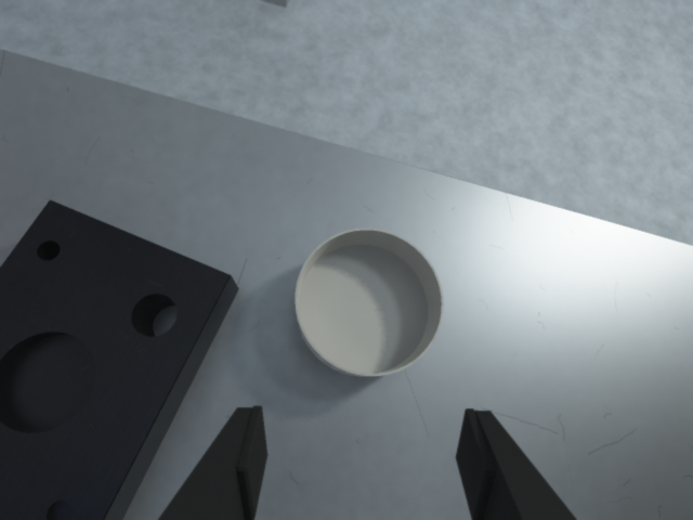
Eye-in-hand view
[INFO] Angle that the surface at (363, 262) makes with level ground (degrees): 0
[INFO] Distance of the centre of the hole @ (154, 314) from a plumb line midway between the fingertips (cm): 10
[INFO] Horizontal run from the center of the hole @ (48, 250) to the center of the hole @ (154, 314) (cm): 7
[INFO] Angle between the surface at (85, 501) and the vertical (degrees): 90
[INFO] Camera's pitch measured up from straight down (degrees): 19
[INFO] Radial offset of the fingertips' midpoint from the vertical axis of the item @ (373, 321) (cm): 6
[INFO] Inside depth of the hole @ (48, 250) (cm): 1
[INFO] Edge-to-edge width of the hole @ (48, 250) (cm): 1
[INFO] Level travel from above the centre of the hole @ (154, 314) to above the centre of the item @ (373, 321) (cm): 11
